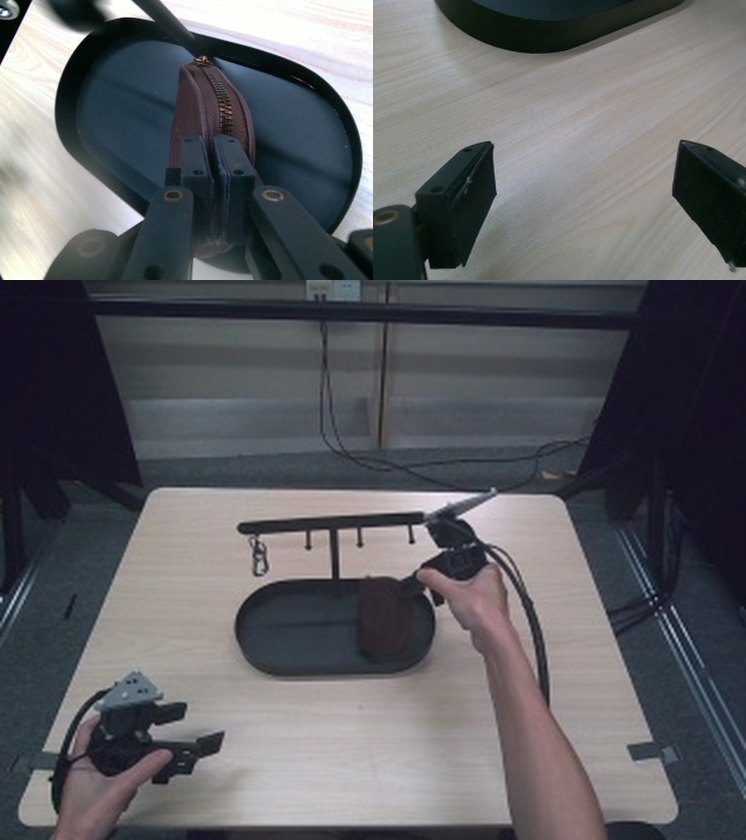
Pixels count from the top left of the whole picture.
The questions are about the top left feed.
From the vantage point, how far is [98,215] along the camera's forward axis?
257mm

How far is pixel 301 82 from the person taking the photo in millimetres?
187

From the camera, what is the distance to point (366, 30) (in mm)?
176

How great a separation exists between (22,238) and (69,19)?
0.954 ft

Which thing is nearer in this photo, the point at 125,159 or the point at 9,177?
the point at 125,159

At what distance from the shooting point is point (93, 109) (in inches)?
11.32

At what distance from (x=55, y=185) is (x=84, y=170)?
49mm

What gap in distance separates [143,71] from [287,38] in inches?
5.45

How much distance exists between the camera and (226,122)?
123mm

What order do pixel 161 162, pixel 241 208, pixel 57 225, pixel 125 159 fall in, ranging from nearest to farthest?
pixel 241 208, pixel 161 162, pixel 125 159, pixel 57 225

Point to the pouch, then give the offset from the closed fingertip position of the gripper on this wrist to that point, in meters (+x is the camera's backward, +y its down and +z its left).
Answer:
[212, 110], offset (-0.015, -0.021, -0.005)

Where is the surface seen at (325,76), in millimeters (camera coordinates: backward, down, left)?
(-183, -46, -101)

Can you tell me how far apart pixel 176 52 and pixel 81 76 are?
0.127 meters

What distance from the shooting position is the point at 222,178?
0.270 ft

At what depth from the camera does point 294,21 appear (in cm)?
20.0

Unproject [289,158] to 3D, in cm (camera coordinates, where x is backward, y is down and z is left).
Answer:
(-18.2, 1.3, -7.4)

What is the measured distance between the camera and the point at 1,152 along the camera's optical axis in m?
0.363

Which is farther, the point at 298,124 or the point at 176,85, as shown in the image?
the point at 176,85
